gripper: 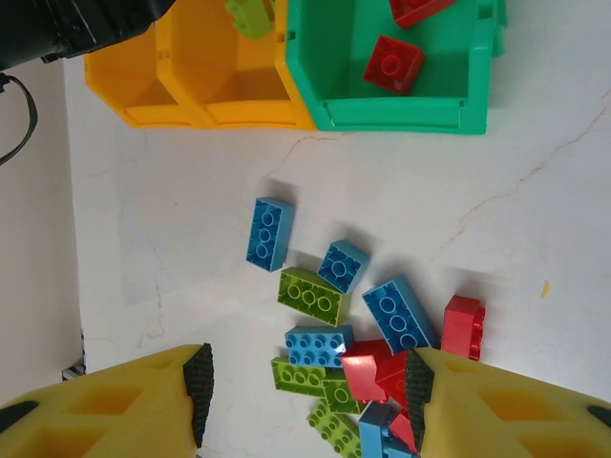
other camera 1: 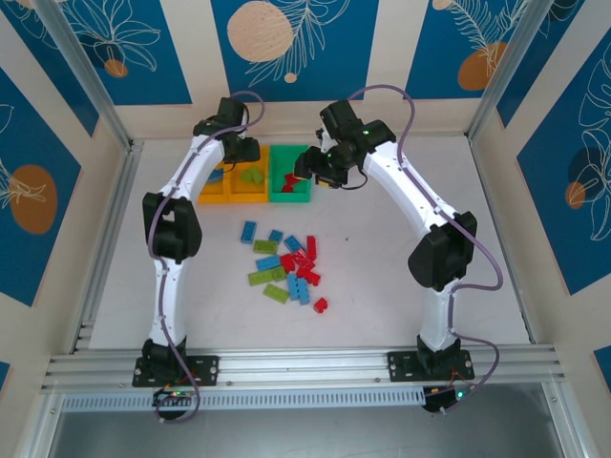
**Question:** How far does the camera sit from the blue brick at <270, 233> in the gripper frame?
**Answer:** 0.343 m, roughly.

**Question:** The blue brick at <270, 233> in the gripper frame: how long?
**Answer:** 0.067 m or so.

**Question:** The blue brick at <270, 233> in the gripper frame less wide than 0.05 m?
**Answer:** yes

